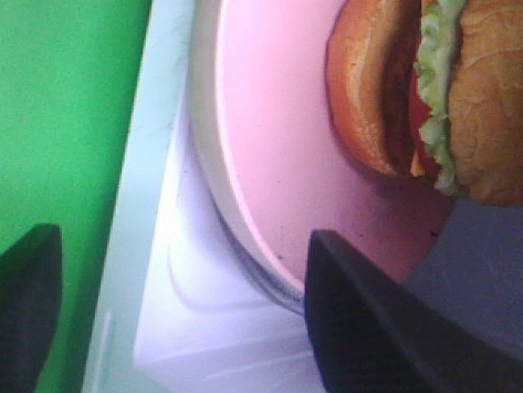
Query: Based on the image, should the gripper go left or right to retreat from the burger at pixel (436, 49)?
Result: Left.
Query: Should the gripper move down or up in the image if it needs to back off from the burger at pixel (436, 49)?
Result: Down.
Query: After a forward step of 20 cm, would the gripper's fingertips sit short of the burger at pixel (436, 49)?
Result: No.
